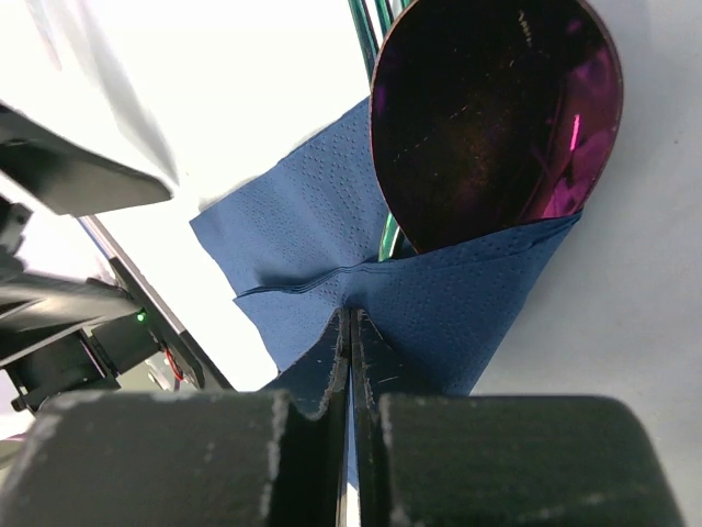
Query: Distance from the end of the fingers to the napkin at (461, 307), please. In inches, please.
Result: About 2.0 inches straight-line.
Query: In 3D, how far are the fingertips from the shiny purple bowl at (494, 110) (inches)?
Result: It's 3.5 inches.
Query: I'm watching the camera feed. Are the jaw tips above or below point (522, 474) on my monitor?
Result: In the image, the jaw tips are above point (522, 474).
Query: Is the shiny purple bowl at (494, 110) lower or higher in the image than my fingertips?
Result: The shiny purple bowl at (494, 110) is higher in the image.
